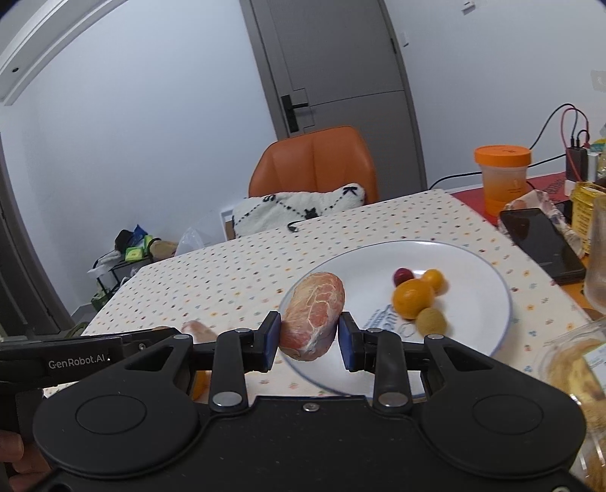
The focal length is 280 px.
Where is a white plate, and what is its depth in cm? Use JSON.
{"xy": [476, 301], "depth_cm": 21.9}
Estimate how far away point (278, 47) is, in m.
1.367
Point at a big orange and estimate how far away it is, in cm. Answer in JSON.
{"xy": [413, 296], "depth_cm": 23.0}
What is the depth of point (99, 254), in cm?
186.8
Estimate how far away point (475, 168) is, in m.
1.108
